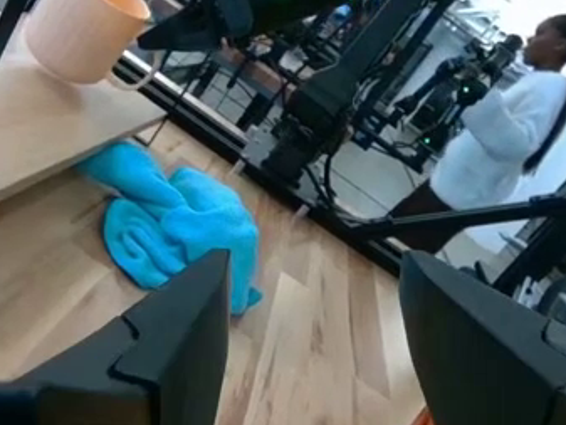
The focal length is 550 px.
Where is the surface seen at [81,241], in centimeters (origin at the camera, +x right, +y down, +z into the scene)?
(-15.3, 2.1, 41.2)

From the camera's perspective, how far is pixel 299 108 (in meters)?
0.736

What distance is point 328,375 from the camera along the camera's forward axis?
18.67 inches

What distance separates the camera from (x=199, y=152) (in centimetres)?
72.8

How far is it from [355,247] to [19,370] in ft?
1.861

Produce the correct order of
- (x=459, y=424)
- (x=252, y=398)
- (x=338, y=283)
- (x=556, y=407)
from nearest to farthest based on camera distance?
(x=556, y=407)
(x=459, y=424)
(x=252, y=398)
(x=338, y=283)

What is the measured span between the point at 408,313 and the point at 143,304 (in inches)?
1.87

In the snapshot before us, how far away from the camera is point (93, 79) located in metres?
0.502

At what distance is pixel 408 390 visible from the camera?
54.4cm

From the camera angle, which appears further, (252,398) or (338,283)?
(338,283)

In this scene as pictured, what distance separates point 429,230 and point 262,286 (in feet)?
1.110

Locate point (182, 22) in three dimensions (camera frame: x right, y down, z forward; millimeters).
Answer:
(-88, -166, 465)

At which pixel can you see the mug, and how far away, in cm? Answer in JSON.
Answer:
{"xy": [84, 17], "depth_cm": 46.5}

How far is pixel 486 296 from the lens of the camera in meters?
0.083

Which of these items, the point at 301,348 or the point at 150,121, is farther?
the point at 150,121

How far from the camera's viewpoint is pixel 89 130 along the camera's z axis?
46.2cm

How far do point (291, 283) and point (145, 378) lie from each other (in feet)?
1.696

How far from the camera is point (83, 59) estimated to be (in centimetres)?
48.0
